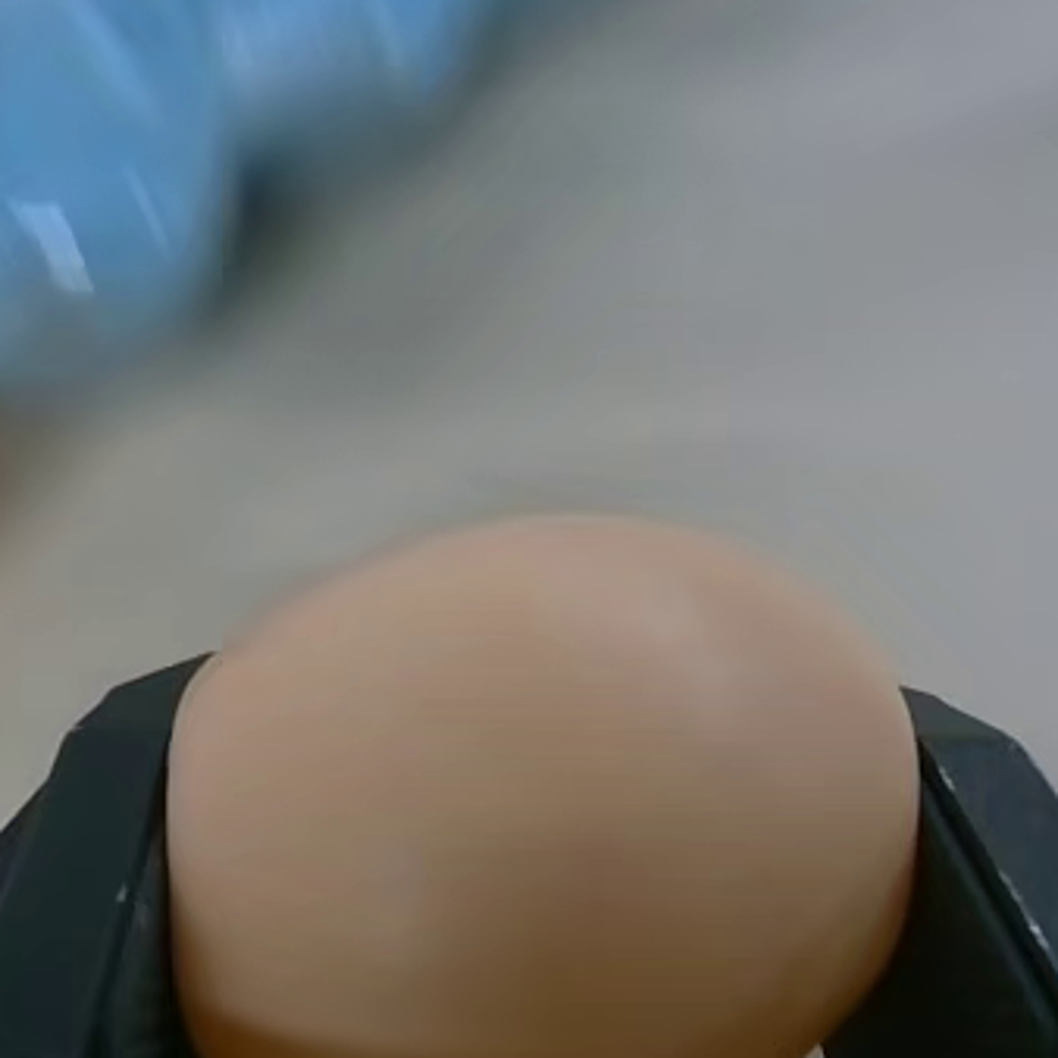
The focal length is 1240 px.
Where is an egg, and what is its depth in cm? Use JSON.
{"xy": [543, 802], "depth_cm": 6.6}
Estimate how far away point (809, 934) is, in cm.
6.7
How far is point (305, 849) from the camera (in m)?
0.067
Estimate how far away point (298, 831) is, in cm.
6.8
